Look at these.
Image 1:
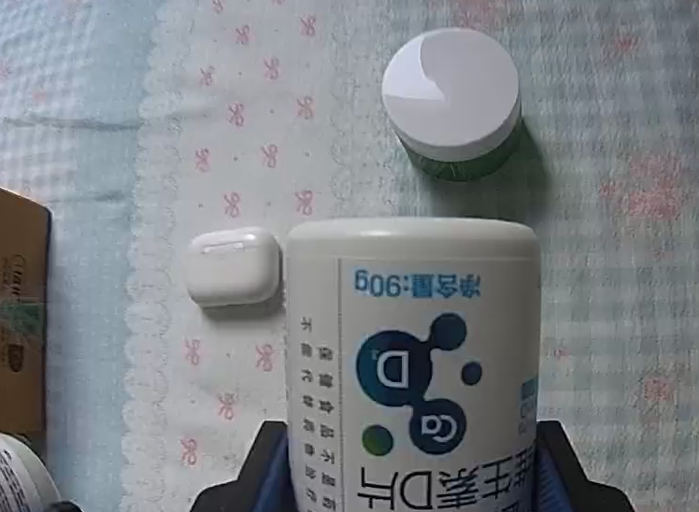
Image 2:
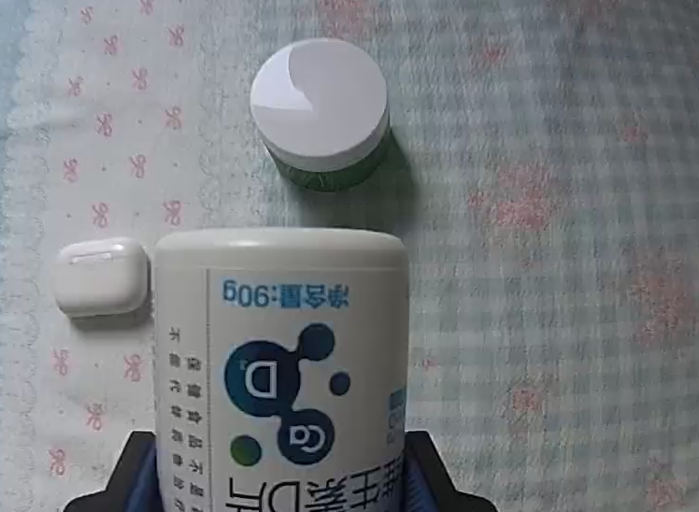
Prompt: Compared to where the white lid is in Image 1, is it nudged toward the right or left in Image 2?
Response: Left

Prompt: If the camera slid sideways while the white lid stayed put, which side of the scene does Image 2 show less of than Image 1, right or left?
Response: Left

